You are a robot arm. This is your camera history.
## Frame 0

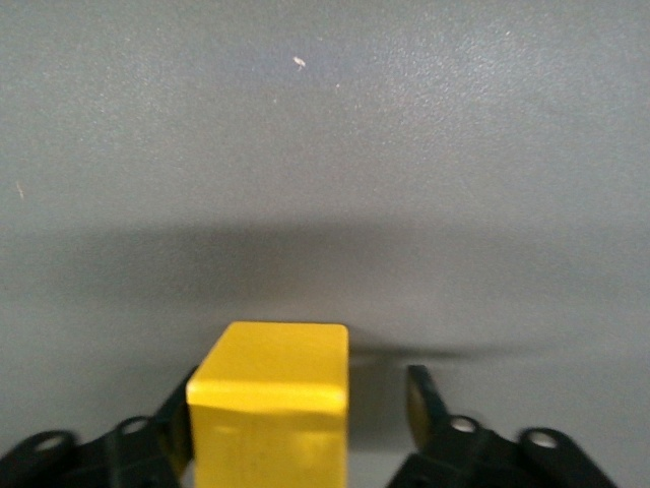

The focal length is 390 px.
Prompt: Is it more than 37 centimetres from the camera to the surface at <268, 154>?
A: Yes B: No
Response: B

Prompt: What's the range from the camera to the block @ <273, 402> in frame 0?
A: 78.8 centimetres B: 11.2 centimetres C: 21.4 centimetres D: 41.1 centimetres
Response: B

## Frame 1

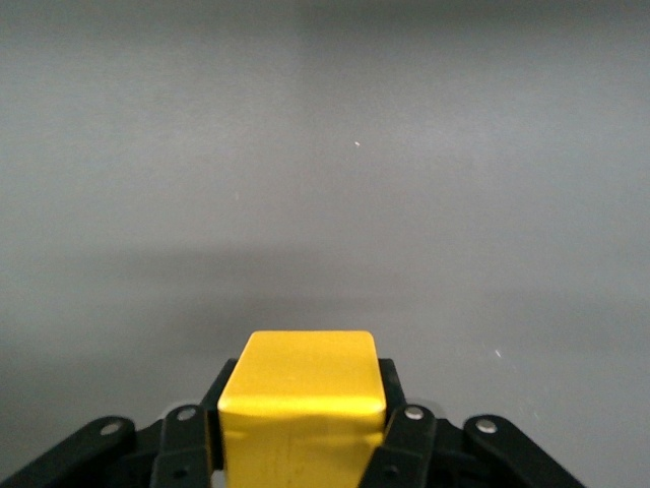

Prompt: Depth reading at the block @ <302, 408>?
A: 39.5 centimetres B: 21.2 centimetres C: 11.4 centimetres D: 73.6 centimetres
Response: C

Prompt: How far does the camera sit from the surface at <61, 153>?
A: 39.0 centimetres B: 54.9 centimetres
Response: A

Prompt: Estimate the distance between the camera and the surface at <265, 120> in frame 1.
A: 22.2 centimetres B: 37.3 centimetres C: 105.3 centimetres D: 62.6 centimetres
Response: B

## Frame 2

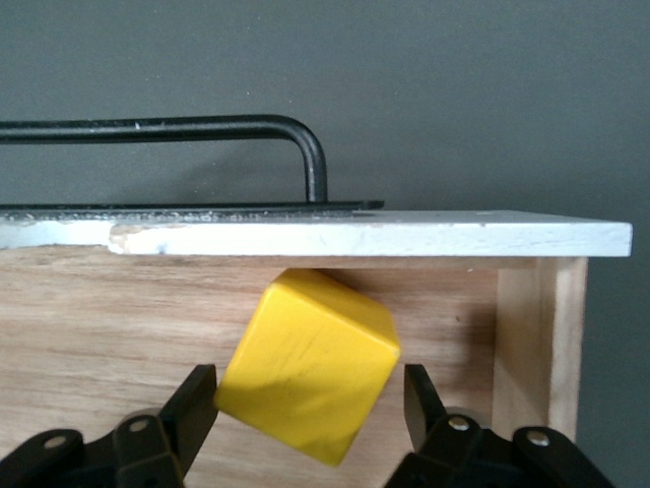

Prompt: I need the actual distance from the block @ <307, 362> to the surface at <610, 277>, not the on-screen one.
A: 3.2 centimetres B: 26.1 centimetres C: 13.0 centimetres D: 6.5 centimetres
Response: B

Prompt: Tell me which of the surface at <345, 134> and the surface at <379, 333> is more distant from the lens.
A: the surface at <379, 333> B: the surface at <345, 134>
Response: B

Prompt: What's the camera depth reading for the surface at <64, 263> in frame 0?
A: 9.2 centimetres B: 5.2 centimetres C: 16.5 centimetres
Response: C

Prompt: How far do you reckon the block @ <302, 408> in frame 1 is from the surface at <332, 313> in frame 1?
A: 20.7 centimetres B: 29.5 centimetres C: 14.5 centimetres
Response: B

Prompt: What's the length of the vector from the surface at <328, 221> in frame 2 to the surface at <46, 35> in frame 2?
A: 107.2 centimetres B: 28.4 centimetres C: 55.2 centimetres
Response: B

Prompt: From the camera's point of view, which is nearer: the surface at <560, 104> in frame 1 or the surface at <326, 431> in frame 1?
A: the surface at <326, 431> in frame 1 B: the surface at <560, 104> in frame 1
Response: A

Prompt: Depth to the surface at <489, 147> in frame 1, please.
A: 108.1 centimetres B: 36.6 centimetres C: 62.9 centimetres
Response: B

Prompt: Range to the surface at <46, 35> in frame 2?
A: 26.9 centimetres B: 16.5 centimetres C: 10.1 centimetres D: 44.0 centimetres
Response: A

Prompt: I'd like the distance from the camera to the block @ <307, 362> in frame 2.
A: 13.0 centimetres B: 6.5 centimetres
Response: A

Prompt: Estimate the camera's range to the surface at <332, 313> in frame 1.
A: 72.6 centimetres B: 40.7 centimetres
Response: B

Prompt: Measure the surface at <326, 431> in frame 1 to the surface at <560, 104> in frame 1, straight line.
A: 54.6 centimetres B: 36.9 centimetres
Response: B

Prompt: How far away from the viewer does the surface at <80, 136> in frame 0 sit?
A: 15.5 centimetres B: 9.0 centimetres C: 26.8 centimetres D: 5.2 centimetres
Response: A

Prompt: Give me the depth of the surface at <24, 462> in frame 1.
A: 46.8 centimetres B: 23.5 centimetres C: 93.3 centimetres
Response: A

